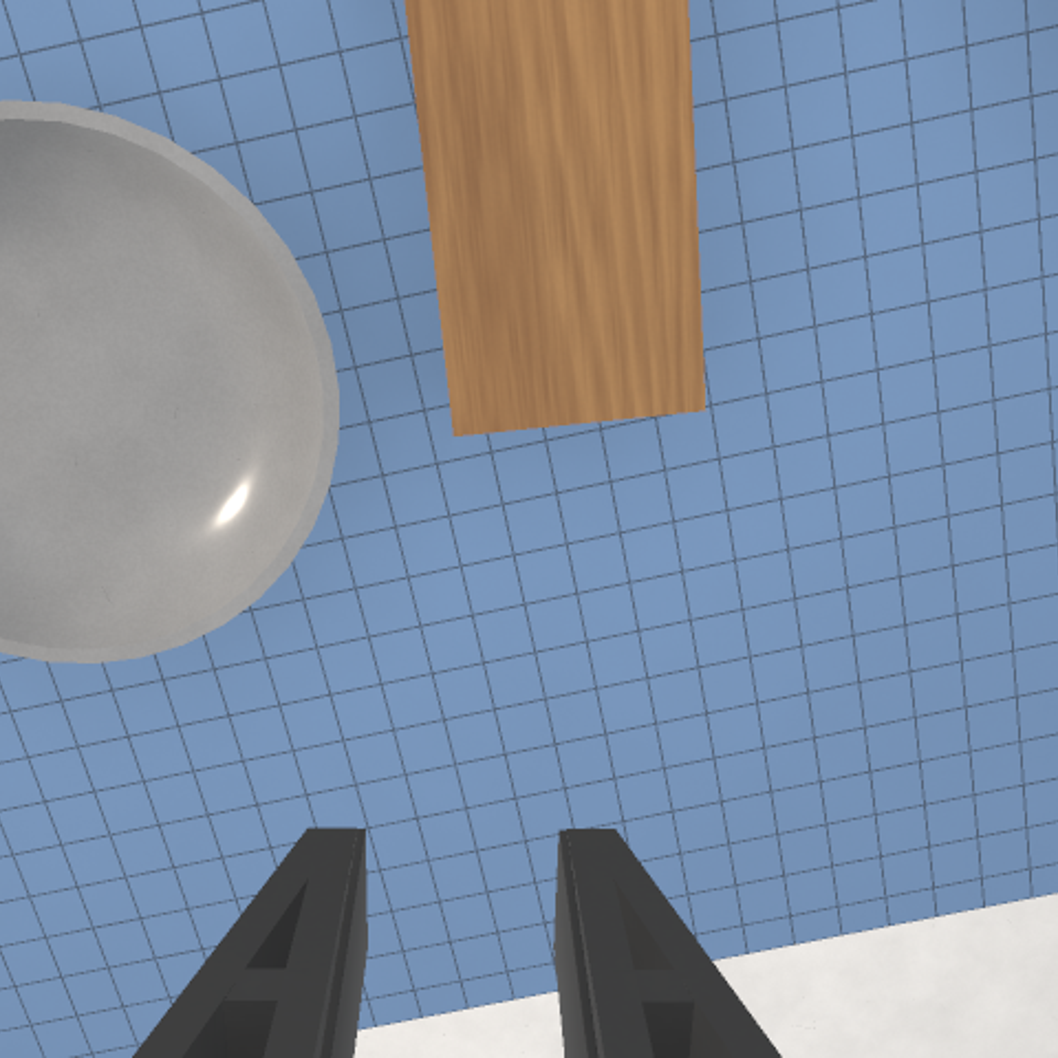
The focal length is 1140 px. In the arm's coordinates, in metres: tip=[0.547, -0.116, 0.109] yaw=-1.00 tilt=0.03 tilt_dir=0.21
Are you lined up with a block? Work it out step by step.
Block: pixel (560, 208)
Going straight down, the gripper lands at: (460, 499)
Error right in the picture: about 0.016 m
Error up in the picture: about 0.061 m
Picture right, in the arm's axes = (cos(yaw), sin(yaw)) = (cos(-1.00), sin(-1.00)) = (0.540, -0.841)
Picture up, in the arm's axes = (-sin(yaw), cos(yaw)) = (0.841, 0.540)
Move = error right * picture right + error up * picture up = 0.016 * (0.540, -0.841) + 0.061 * (0.841, 0.540) = (0.060, 0.019) m
Goal = tip + move = (0.547, -0.116) + (0.060, 0.019) = (0.607, -0.097) m
Distance to move = sqrt(0.060^2 + 0.019^2) = 0.063 m
Lined up (within 0.02 m)? 0.063 >= 0.02, so no
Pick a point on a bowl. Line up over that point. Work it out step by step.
Bowl: pixel (49, 382)
Going straight down, the gripper lands at: (460, 499)
Error right in the picture: about -0.082 m
Error up in the picture: about 0.024 m
Picture right, in the arm's axes = (cos(yaw), sin(yaw)) = (cos(-1.00), sin(-1.00)) = (0.540, -0.841)
Picture up, in the arm's axes = (-sin(yaw), cos(yaw)) = (0.841, 0.540)
Move = error right * picture right + error up * picture up = -0.082 * (0.540, -0.841) + 0.024 * (0.841, 0.540) = (-0.024, 0.082) m
Goal = tip + move = (0.547, -0.116) + (-0.024, 0.082) = (0.523, -0.034) m
Distance to move = sqrt((-0.024)^2 + 0.082^2) = 0.085 m
Already lined up (within 0.02 m)? 0.085 >= 0.02, so no
